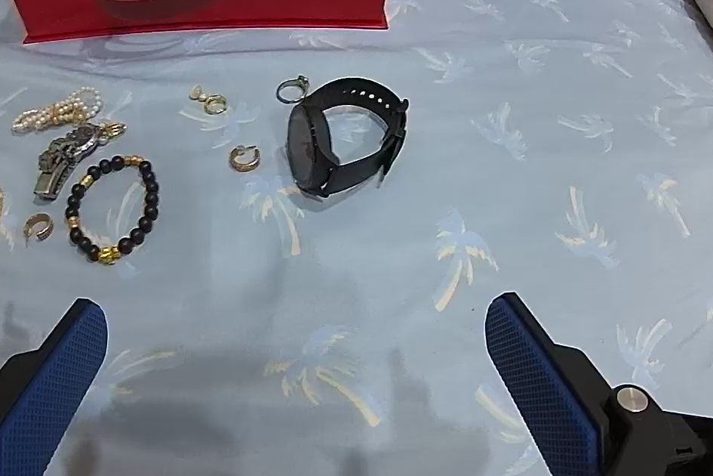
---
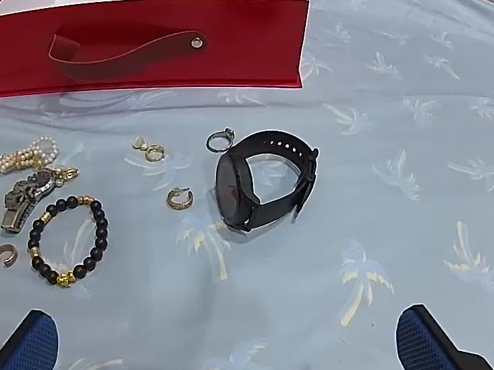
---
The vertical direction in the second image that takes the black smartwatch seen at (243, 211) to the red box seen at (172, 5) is up.
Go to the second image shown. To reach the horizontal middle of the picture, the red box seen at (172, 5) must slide right.
